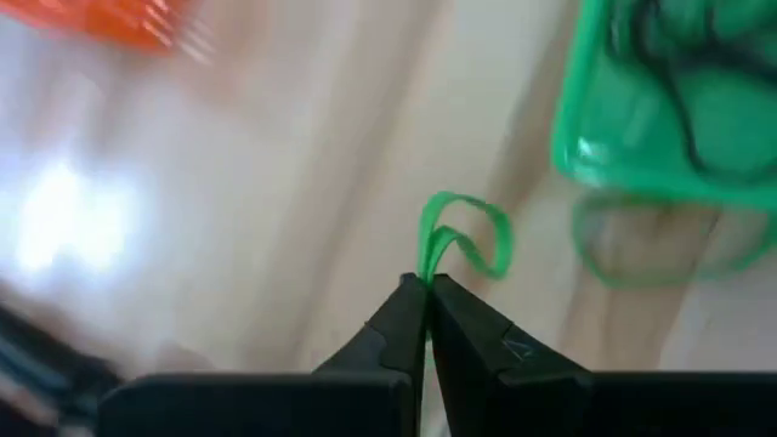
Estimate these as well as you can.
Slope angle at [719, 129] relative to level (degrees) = 1°
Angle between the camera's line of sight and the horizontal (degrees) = 76°
